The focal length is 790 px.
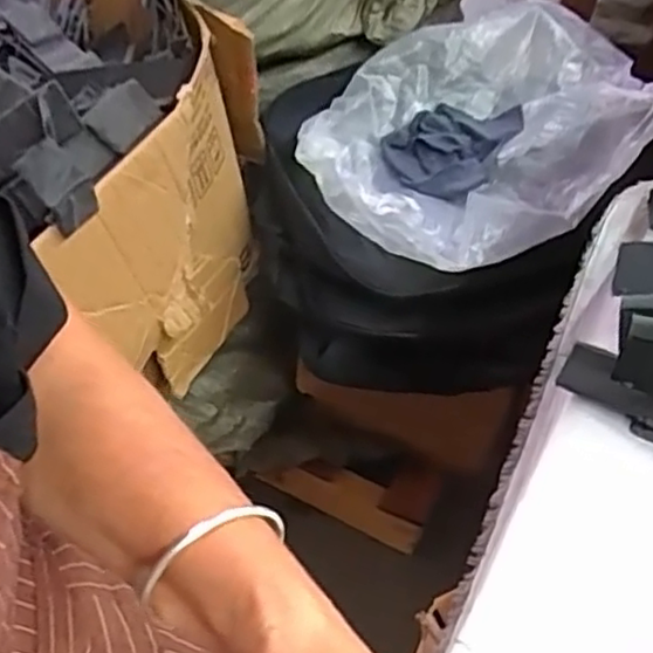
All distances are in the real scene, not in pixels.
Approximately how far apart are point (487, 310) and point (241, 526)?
701 mm

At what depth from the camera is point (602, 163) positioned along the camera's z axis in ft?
3.016

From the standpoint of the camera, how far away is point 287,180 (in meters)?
0.994

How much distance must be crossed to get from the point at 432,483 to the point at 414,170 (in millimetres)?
439

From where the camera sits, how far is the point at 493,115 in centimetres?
106.5

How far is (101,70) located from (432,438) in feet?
2.014

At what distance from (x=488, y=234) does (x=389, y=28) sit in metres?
0.460

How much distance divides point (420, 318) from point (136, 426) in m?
0.621

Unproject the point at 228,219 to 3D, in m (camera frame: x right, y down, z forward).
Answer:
(-0.119, -0.123, 1.005)

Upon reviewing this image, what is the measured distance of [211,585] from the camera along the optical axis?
0.773ft

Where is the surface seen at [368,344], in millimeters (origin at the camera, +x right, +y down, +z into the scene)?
(48, 27, 899)

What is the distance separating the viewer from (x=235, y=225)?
103.1 cm

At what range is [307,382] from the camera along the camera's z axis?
1.140 meters

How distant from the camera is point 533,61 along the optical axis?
1.045 m

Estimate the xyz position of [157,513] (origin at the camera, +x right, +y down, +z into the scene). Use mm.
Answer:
(-56, 64, 259)

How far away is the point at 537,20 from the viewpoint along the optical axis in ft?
3.433

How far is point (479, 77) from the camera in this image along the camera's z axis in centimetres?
105.7

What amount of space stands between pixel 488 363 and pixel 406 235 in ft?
0.650
